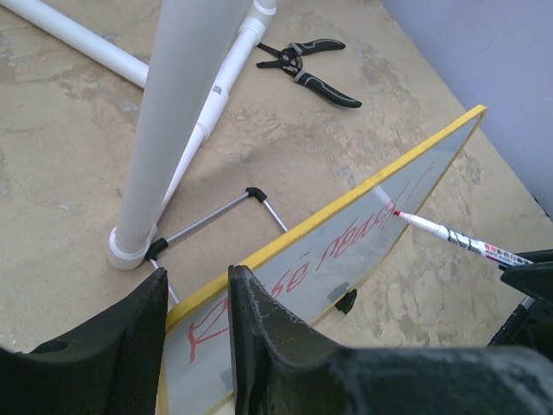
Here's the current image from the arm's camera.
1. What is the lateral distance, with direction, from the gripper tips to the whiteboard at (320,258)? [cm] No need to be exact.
right: 7
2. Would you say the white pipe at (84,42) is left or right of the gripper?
left
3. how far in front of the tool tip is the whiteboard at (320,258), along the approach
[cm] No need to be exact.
5
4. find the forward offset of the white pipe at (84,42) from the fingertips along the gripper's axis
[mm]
324
